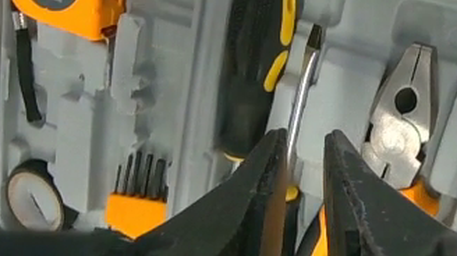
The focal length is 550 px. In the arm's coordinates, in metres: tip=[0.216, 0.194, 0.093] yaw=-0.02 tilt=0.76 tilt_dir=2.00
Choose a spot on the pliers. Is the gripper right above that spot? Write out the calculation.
Pliers: at (406, 103)
Going straight down, the gripper lands at: (376, 90)
Gap right in the picture ≈ 0.012 m
Gap up in the picture ≈ -0.005 m
Picture right, in the arm's axes = (cos(yaw), sin(yaw)) = (cos(-0.02), sin(-0.02)) = (1.000, -0.020)
Picture up, in the arm's axes = (-sin(yaw), cos(yaw)) = (0.020, 1.000)
Move = gap right × picture right + gap up × picture up = 0.012 × (1.000, -0.020) + (-0.005) × (0.020, 1.000) = (0.012, -0.005) m
Target = tip + move = (0.216, 0.194) + (0.012, -0.005) = (0.228, 0.189) m
Length of the move = √(0.012² + (-0.005)²) = 0.013 m
Lined up (within 0.02 m)? 0.013 < 0.02, so yes
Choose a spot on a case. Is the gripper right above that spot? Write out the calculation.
Case: at (375, 7)
Going straight down, the gripper lands at: (376, 90)
Gap right in the picture ≈ -0.003 m
Gap up in the picture ≈ 0.032 m
Picture right, in the arm's axes = (cos(yaw), sin(yaw)) = (cos(-0.02), sin(-0.02)) = (1.000, -0.020)
Picture up, in the arm's axes = (-sin(yaw), cos(yaw)) = (0.020, 1.000)
Move = gap right × picture right + gap up × picture up = -0.003 × (1.000, -0.020) + 0.032 × (0.020, 1.000) = (-0.002, 0.032) m
Target = tip + move = (0.216, 0.194) + (-0.002, 0.032) = (0.214, 0.226) m
Length of the move = √((-0.002)² + 0.032²) = 0.032 m
Lined up (within 0.02 m)? 0.032 ≥ 0.02, so no
